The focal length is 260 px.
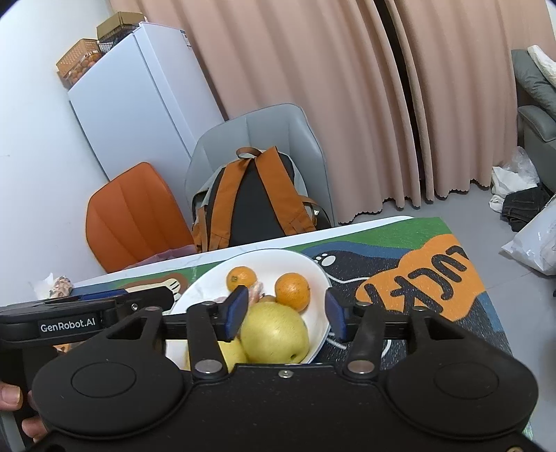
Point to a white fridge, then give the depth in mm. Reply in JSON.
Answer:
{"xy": [139, 104], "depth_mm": 846}

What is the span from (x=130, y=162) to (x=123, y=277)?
705 millimetres

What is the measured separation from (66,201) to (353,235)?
1.139 metres

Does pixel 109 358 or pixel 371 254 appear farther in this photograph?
pixel 371 254

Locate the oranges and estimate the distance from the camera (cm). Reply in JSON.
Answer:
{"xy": [293, 290], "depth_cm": 25.7}

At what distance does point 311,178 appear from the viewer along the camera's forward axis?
0.644 meters

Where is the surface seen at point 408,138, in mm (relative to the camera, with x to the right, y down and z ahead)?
(665, -493, 1238)

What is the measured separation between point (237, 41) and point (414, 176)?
4.066ft

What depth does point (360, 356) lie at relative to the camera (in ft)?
0.200

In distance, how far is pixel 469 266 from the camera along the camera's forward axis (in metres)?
0.242

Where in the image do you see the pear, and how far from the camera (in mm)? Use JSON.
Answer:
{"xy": [275, 334], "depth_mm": 201}

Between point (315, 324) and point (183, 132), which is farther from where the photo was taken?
point (183, 132)

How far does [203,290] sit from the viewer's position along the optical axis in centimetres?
32.8

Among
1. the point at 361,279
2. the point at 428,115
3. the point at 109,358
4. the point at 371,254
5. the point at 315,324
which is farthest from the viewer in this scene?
the point at 428,115

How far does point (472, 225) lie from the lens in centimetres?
118.2

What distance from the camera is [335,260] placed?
335 mm

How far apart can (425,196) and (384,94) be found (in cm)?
72.9

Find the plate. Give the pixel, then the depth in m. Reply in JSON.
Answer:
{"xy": [315, 268], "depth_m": 0.280}

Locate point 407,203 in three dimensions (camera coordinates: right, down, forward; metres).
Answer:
(0.780, -0.163, 1.535)

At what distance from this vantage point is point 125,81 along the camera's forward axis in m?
0.781

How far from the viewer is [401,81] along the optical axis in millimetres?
1069
